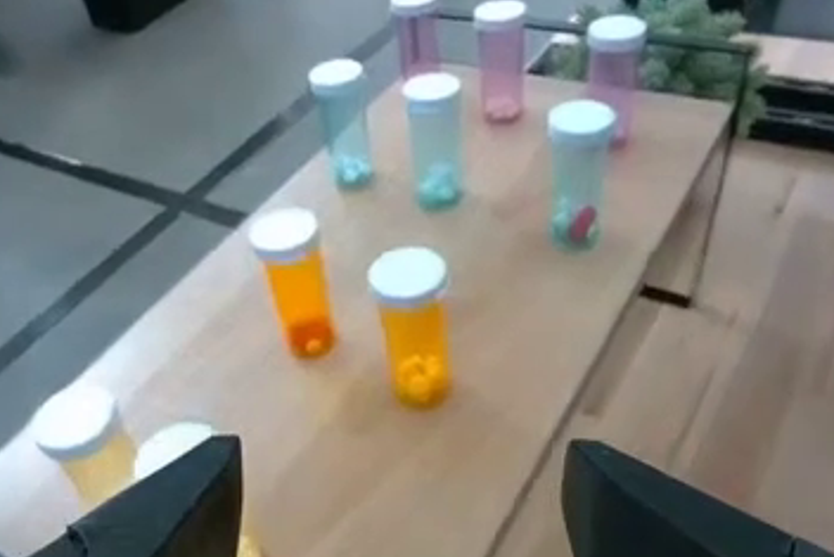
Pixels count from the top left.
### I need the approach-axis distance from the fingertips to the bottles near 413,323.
161 millimeters more.

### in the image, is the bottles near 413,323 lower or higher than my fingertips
The bottles near 413,323 is higher in the image.

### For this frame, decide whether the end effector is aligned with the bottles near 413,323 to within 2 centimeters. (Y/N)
N

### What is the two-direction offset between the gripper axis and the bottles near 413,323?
Move the gripper 12 millimeters to the right and 31 millimeters down.

